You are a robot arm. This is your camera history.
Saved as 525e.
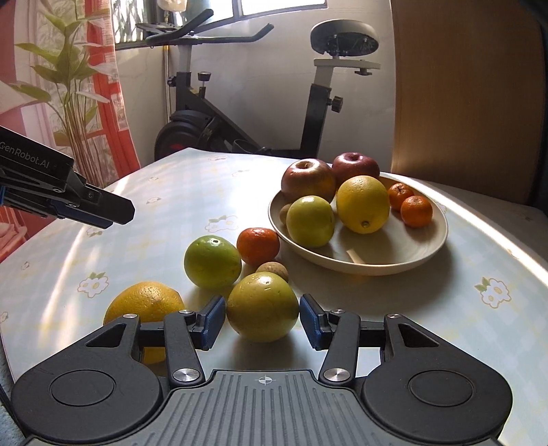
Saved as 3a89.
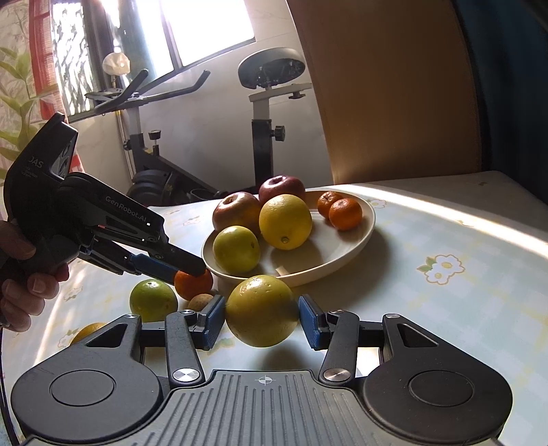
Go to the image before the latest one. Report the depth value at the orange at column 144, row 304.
137 millimeters
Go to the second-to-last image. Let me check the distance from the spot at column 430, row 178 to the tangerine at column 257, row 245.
387 millimeters
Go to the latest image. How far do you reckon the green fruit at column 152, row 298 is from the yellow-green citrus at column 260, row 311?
129 millimeters
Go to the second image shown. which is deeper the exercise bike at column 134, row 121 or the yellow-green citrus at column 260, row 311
The exercise bike
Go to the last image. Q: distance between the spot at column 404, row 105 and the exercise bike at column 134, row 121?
1033 millimeters
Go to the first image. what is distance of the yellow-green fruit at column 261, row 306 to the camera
122 millimeters
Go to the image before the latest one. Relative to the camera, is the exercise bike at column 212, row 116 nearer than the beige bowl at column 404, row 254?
Nope
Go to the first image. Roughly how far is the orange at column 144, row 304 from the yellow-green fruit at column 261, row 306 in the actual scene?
72 millimeters
